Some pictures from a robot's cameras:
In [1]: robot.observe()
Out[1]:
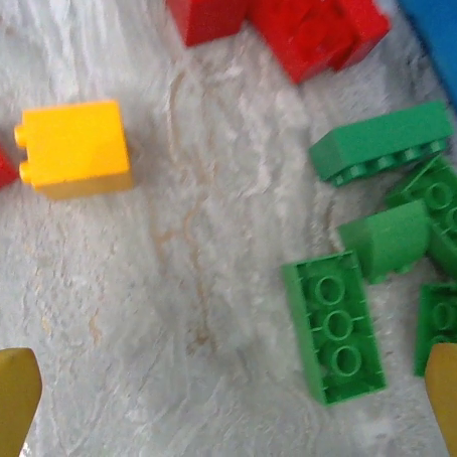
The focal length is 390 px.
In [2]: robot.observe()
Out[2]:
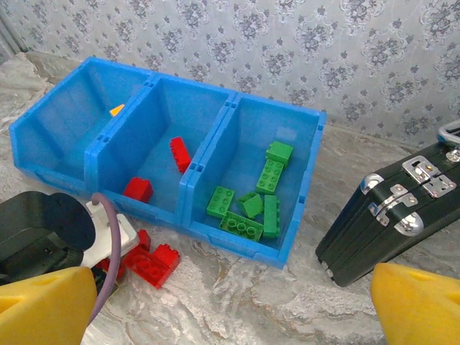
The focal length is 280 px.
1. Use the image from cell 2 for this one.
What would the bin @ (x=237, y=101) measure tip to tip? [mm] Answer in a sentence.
It comes to about 244 millimetres.
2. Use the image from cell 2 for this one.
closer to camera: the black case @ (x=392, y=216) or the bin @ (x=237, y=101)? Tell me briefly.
Looks like the black case.
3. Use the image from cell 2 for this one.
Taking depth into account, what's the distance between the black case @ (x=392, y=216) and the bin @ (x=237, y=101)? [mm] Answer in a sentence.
It's about 300 millimetres.
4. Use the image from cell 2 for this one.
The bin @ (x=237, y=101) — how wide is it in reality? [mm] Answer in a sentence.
I'd say 147 millimetres.
